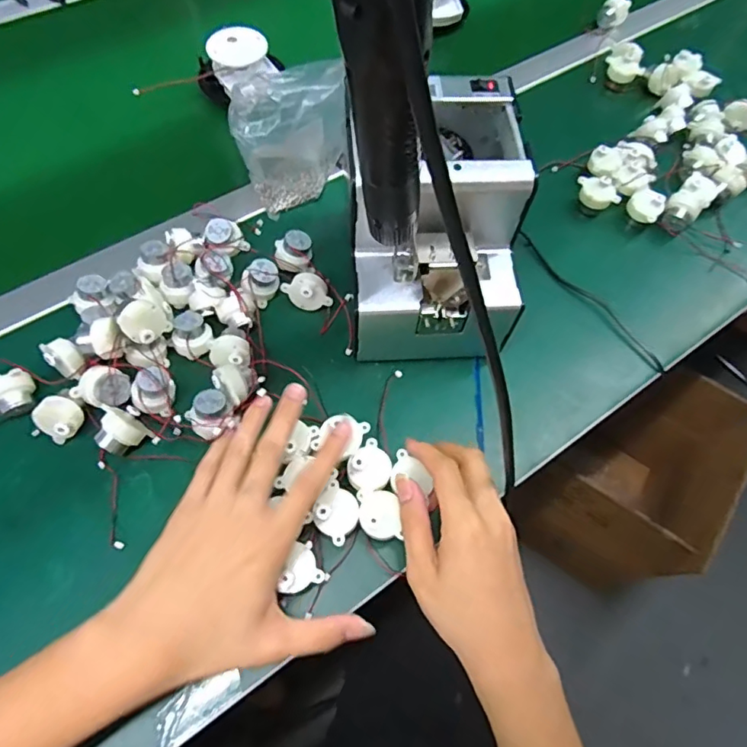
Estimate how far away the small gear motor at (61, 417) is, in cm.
40.5
